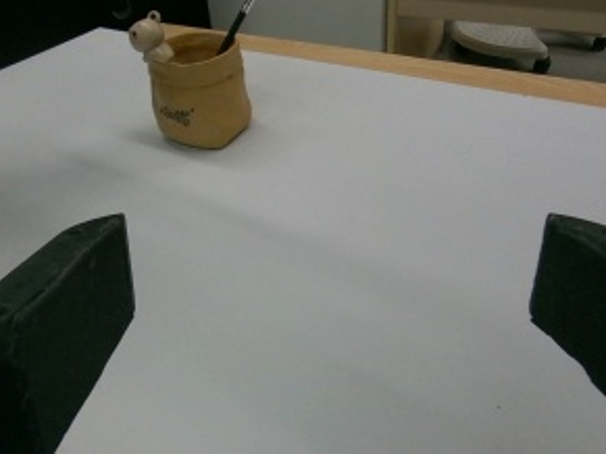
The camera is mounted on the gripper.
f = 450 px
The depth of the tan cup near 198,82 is 34.6 cm.
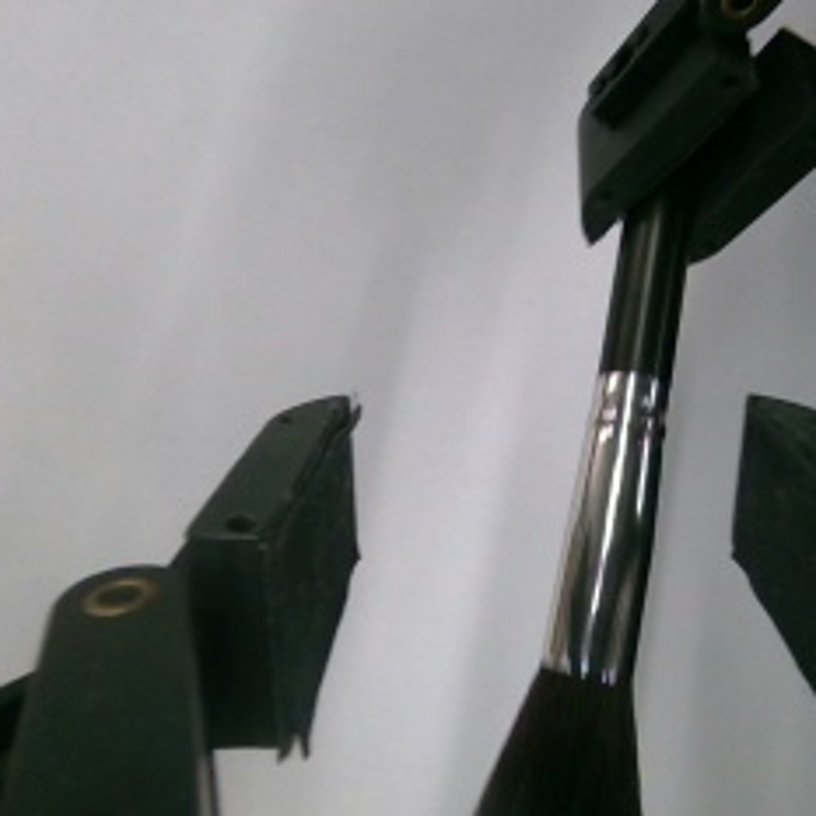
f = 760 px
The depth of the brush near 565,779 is 8.2 cm.
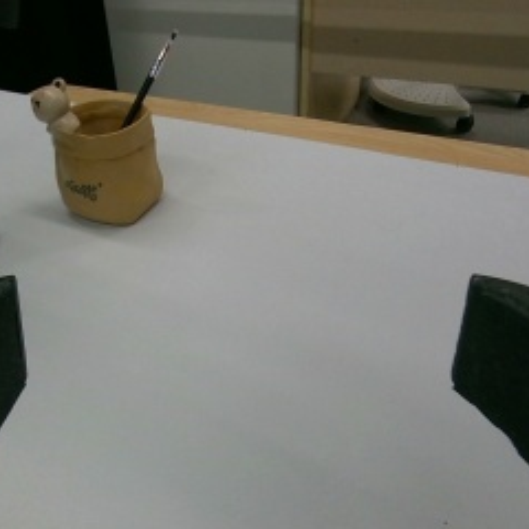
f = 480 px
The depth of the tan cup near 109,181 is 35.3 cm.
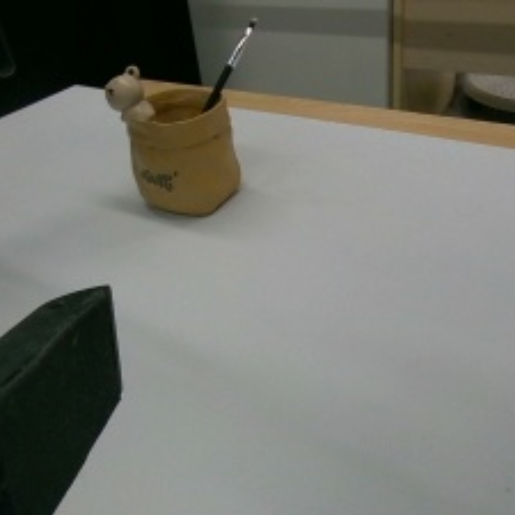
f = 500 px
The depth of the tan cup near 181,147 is 35.1 cm.
